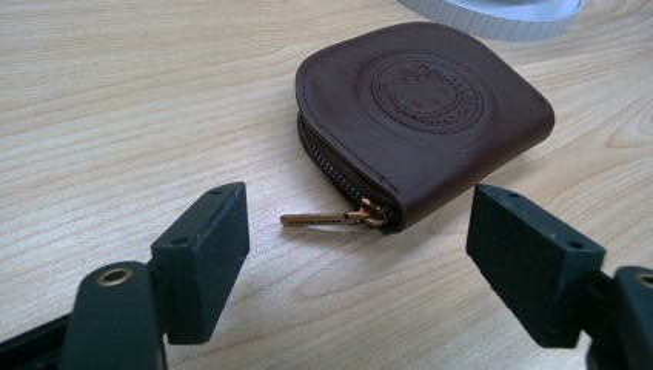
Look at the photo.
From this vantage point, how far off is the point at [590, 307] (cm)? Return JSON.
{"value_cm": 6.5}
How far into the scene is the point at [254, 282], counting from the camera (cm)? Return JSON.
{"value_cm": 11.7}
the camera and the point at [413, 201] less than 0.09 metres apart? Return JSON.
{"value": false}
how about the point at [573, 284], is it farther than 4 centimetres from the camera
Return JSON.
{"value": true}
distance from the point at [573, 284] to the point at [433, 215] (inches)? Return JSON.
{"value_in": 3.0}
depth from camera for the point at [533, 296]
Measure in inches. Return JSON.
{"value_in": 2.9}
